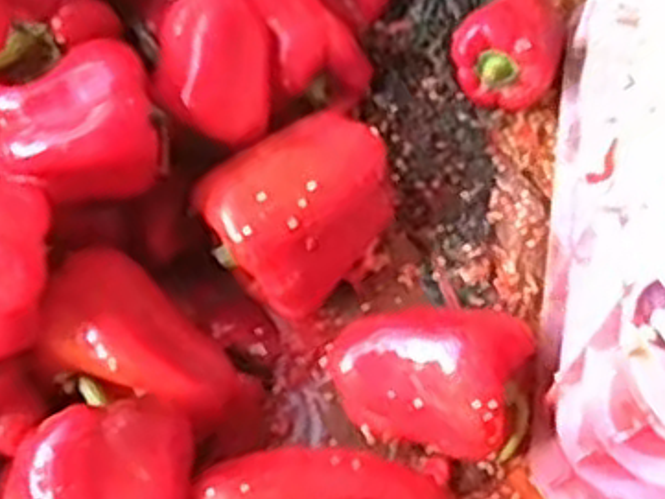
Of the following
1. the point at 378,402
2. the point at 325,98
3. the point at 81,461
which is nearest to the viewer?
the point at 81,461

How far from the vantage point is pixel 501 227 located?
0.730 metres

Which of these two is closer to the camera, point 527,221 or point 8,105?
point 8,105

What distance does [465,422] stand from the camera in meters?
0.631

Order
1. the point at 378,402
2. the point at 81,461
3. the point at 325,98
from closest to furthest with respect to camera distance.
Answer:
the point at 81,461 < the point at 378,402 < the point at 325,98

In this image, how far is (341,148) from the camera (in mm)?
676

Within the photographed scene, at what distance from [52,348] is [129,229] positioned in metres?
0.097

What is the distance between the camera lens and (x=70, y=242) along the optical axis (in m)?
0.702

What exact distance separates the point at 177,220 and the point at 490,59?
0.707ft

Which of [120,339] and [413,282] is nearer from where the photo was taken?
[120,339]

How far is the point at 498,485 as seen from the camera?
0.681 metres

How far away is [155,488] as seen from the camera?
1.989 ft

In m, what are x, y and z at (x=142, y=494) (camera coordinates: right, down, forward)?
(-0.097, 0.125, 0.603)

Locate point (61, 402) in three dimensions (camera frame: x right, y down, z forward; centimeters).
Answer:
(-15.0, 8.5, 65.8)

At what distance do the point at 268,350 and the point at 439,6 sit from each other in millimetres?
243

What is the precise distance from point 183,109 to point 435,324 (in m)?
0.185

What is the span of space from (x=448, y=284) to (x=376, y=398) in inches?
3.86

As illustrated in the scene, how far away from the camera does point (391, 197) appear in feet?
2.392

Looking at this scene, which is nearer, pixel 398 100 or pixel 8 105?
pixel 8 105

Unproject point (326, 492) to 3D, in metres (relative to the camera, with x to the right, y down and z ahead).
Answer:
(-0.003, 0.129, 0.622)

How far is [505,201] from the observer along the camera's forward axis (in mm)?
737

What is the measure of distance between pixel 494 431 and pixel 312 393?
0.121 metres

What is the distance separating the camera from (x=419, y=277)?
28.37 inches
